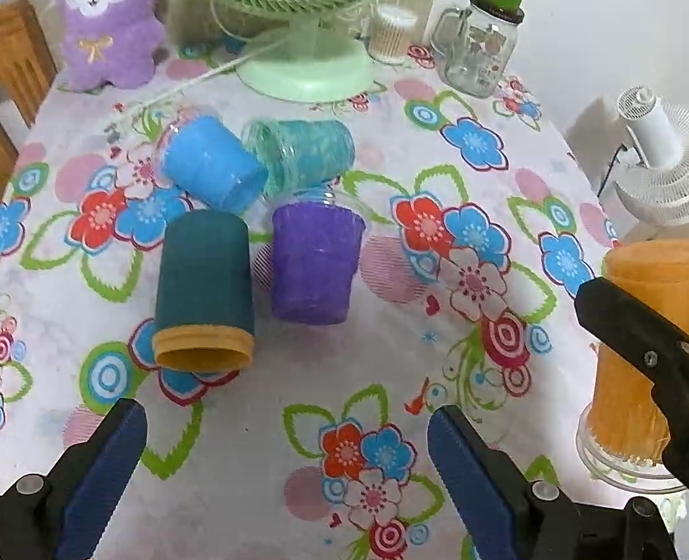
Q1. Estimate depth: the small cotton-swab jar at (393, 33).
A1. Approximately 44.6 cm.

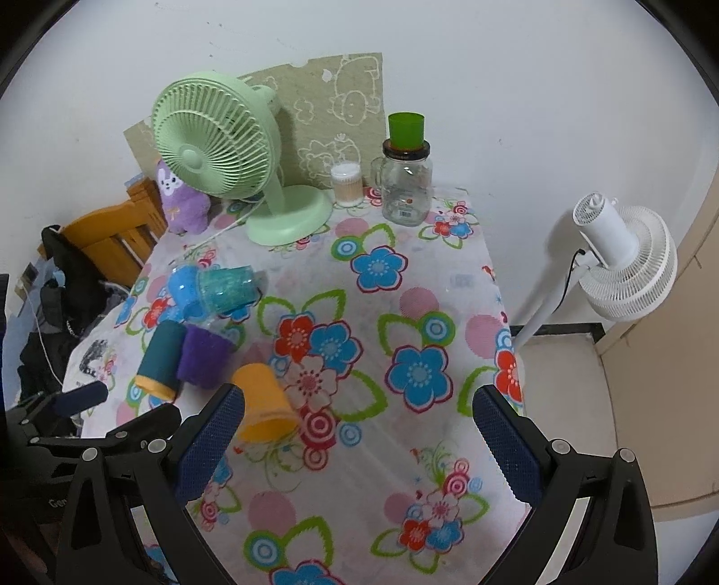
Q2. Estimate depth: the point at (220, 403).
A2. Approximately 9.1 cm.

